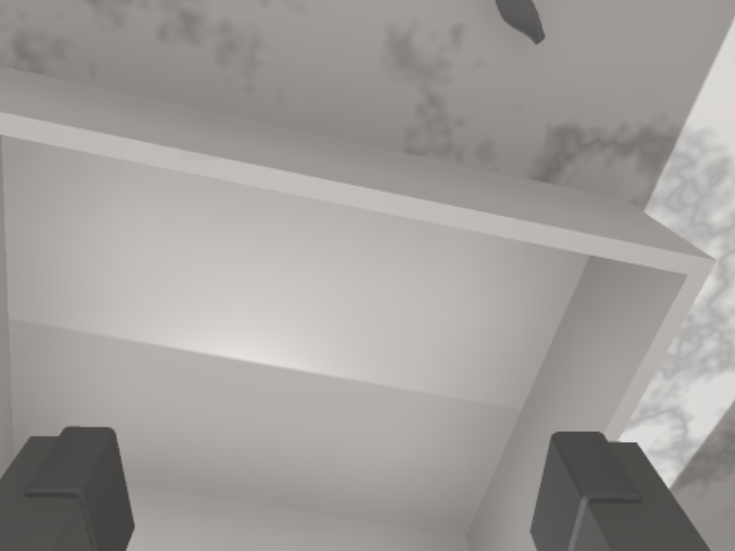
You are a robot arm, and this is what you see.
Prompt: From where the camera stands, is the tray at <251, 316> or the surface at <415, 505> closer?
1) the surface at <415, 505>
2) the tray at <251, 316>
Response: 2

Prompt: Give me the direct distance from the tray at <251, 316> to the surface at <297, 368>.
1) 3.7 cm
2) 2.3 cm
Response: 2

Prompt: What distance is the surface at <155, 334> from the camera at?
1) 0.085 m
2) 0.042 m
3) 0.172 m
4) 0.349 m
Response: 3

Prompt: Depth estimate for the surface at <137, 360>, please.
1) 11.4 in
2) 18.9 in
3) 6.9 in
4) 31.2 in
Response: 3

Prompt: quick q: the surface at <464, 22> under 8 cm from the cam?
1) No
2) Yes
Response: 1

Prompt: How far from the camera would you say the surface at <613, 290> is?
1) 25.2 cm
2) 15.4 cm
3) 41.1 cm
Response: 2

